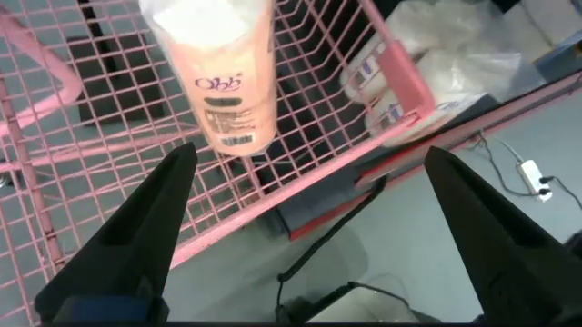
For this image, determine the depth of the spot at (55, 302).
=> approx. 0.063 m
Okay, the spot at (168, 188) versus the spot at (62, 293): which one's closer to the camera?
=> the spot at (62, 293)
Find the real distance, not the image one, between the spot at (168, 188) and the spot at (195, 55).
=> approx. 0.096 m
